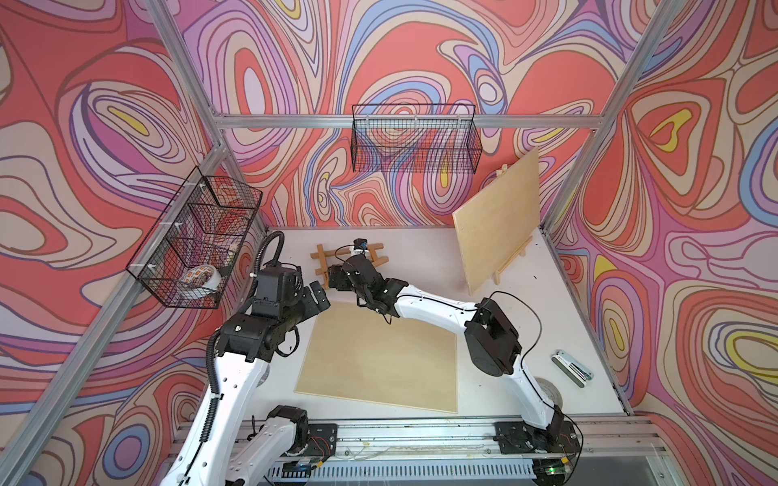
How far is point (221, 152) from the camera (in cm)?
94.1
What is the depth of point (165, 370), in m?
0.736
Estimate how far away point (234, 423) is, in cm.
41.4
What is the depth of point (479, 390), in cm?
82.7
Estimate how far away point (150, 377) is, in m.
0.689
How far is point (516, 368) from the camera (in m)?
0.578
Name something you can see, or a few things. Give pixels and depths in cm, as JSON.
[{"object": "metal stapler", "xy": [572, 367], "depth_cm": 84.1}, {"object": "patterned tape roll", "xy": [208, 276], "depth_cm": 72.8}]
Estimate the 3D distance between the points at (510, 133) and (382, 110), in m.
0.424
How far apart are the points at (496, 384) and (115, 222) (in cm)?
97.1
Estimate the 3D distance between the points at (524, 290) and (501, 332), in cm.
52.3
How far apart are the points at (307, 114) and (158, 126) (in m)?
0.384
